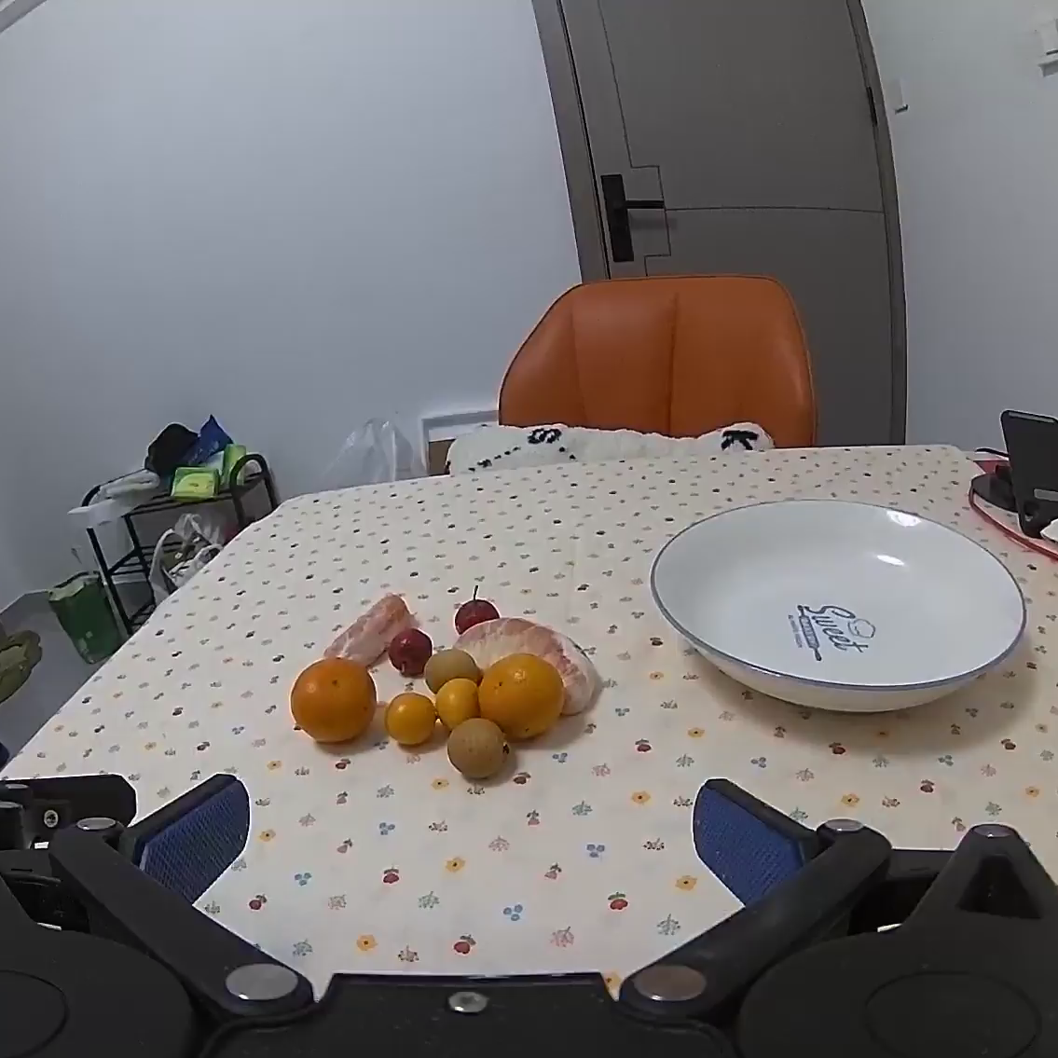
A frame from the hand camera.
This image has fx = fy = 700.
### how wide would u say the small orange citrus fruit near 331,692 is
42 mm

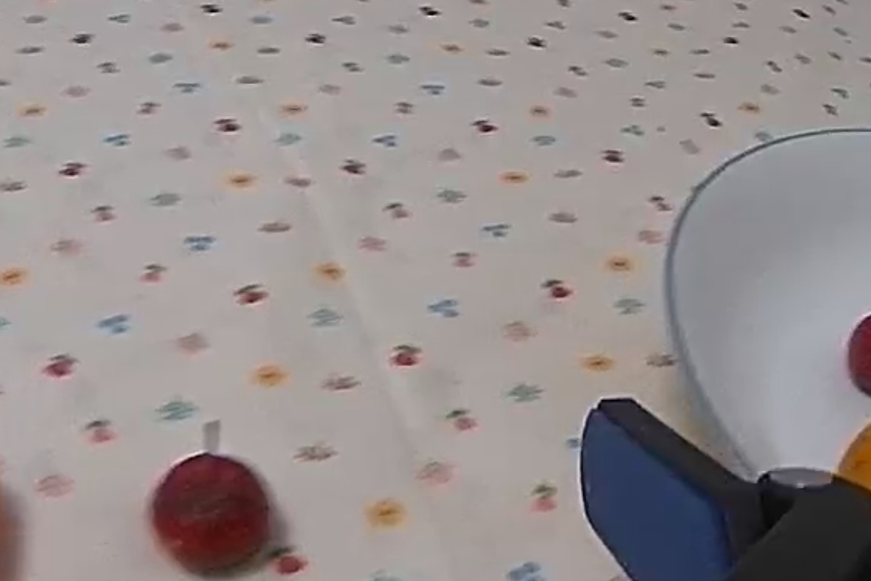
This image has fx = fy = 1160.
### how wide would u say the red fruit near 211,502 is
24 mm

